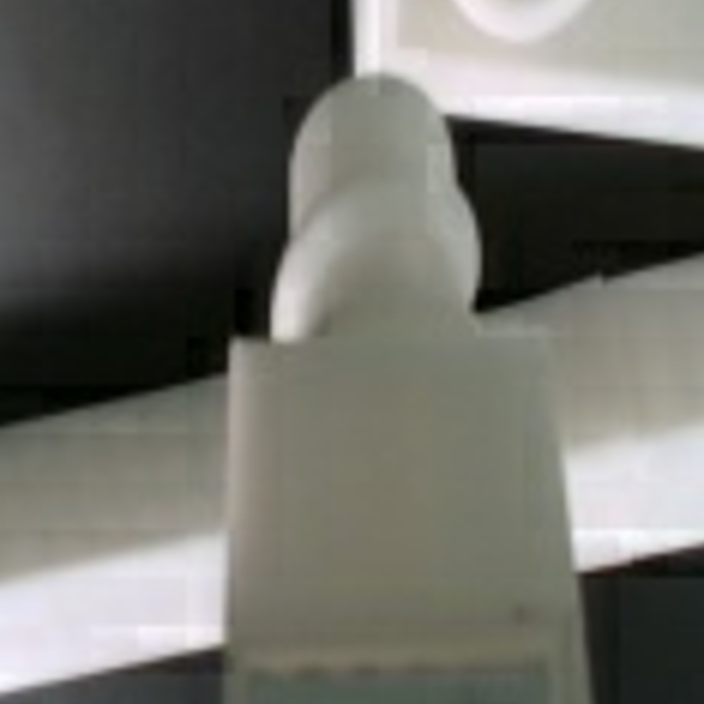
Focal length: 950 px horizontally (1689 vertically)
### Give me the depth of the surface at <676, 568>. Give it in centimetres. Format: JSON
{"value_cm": 25.2}

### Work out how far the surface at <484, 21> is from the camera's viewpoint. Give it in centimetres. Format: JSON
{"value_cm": 15.7}

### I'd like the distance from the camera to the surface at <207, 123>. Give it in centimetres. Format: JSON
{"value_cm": 20.0}

